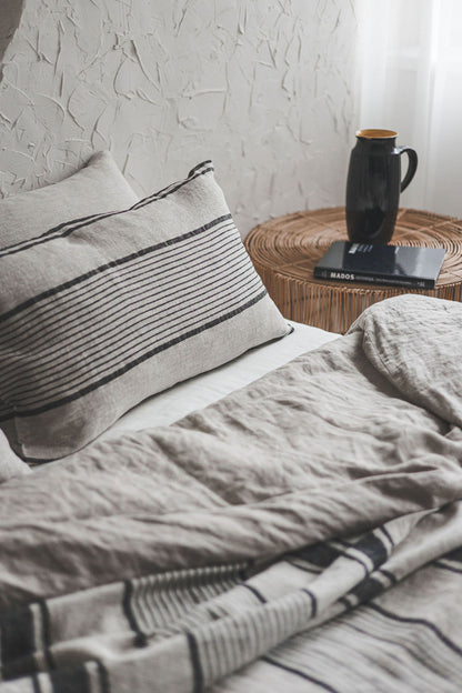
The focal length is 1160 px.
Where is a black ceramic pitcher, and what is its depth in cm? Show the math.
Pixel: (375, 186)
Endpoints: (367, 242), (384, 130)
Size in pixels = √((384 − 367)² + (242 − 130)²) = 113 px
True size ≈ 20.8 cm
Depth = focal length × true size / size in pixels = 1160 × 20.8 / 113 = 213.5 cm
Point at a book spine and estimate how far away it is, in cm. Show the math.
Pixel: (374, 279)
Endpoints: (313, 273), (433, 284)
Size in pixels = √((433 − 313)² + (284 − 273)²) = 121 px
True size ≈ 20.8 cm
Depth = focal length × true size / size in pixels = 1160 × 20.8 / 121 = 199.4 cm
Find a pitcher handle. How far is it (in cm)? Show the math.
Pixel: (410, 166)
Endpoints: (404, 189), (410, 148)
Size in pixels = √((410 − 404)² + (189 − 148)²) = 41 px
True size ≈ 7.8 cm
Depth = focal length × true size / size in pixels = 1160 × 7.8 / 41 = 220.7 cm
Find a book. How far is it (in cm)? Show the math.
Pixel: (381, 264)
Endpoints: (318, 262), (440, 267)
Size in pixels = √((440 − 318)² + (267 − 262)²) = 122 px
True size ≈ 21.5 cm
Depth = focal length × true size / size in pixels = 1160 × 21.5 / 122 = 204.4 cm
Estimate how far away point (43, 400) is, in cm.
156.3
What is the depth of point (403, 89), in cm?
245.7
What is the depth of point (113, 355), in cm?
158.8
